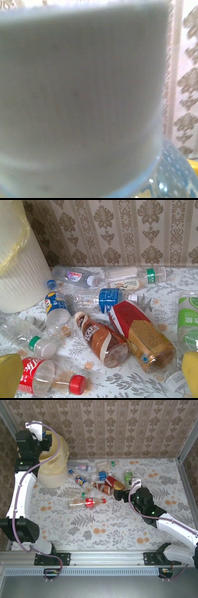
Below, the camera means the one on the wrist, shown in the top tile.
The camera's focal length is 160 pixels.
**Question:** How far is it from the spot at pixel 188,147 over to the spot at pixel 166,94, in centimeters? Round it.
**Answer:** around 24 centimeters

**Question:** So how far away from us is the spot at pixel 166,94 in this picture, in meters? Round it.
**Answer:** around 0.40 meters

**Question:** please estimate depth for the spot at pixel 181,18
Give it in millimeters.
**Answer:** around 307 millimeters

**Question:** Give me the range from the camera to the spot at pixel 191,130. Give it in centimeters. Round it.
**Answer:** around 48 centimeters

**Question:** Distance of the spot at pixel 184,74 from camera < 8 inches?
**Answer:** nope

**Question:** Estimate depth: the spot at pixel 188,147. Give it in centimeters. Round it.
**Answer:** around 52 centimeters

